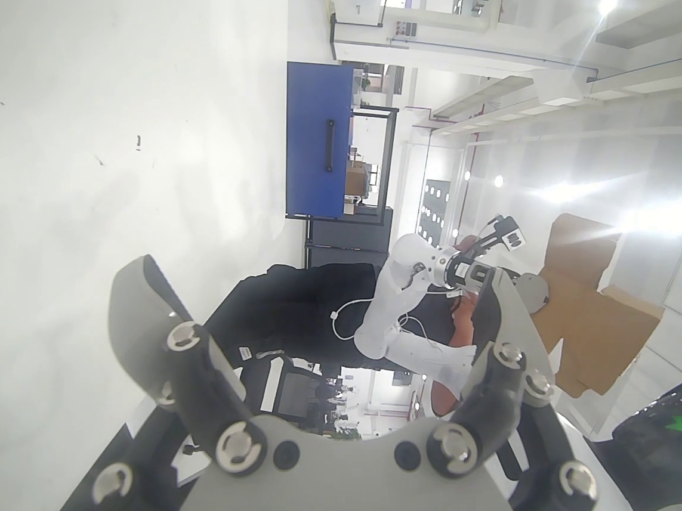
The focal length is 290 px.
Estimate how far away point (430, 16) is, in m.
4.963
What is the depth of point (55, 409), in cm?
15.5
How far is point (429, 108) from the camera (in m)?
6.959
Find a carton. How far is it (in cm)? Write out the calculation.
Pixel: (601, 326)
Opposite edges: (549, 238), (623, 371)
Size in pixels = sqrt((623 - 549)**2 + (371 - 238)**2) = 152 px
True size ~ 19.1 cm
Depth = focal length * true size / size in pixels = 290 * 19.1 / 152 = 36.4 cm
